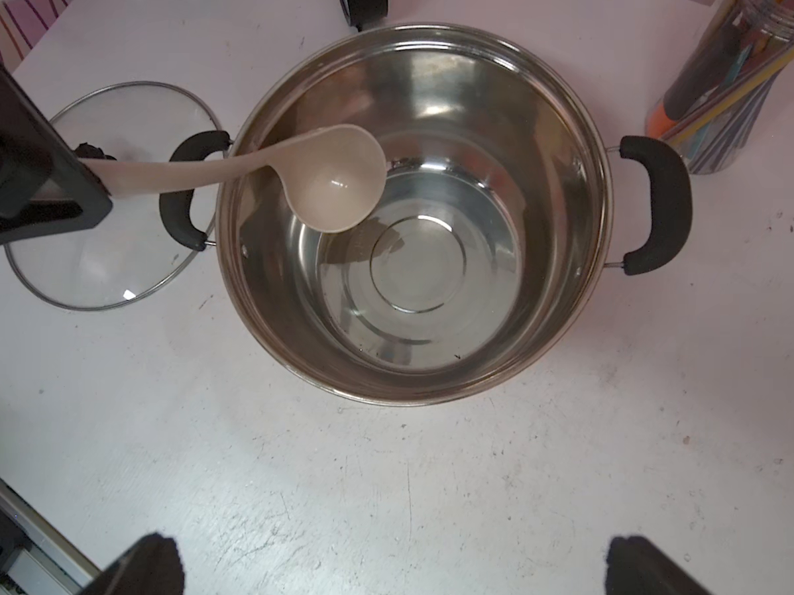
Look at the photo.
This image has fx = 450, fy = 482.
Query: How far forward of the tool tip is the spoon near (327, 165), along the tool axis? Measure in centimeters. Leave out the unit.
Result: 32.0
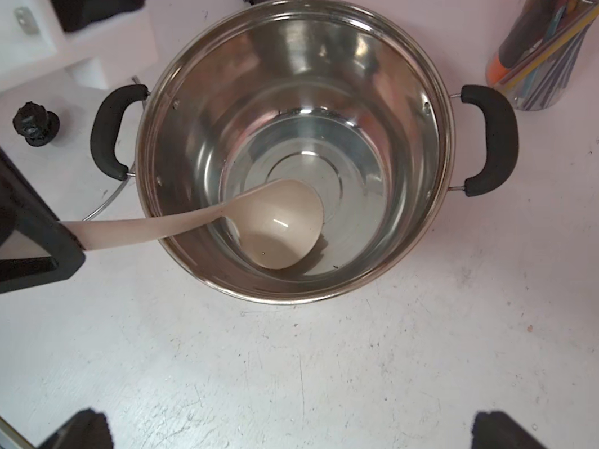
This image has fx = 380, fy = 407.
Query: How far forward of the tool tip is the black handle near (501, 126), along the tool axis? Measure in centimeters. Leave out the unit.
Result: 22.3
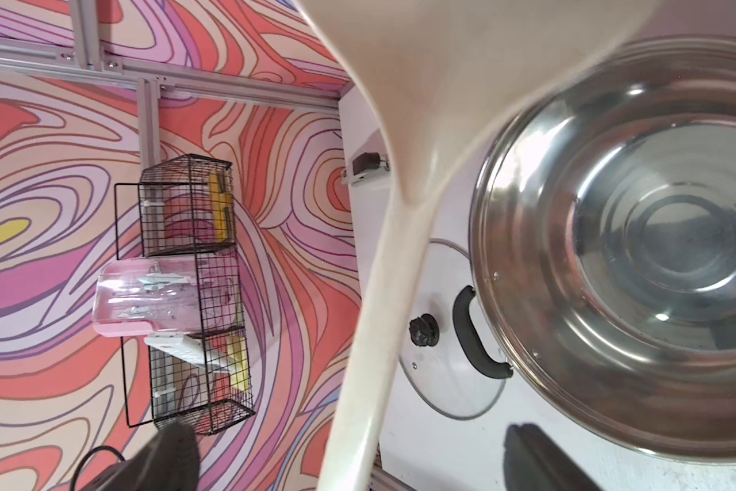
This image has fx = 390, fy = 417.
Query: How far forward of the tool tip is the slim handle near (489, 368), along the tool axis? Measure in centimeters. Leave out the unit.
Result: 21.3
